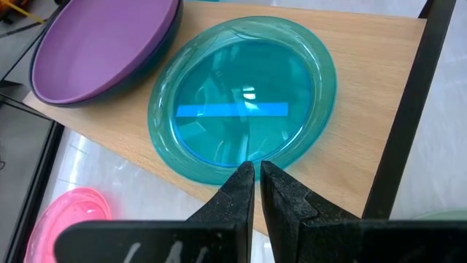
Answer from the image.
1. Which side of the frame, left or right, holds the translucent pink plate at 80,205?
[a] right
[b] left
b
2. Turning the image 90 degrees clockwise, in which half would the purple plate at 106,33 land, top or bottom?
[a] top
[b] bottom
a
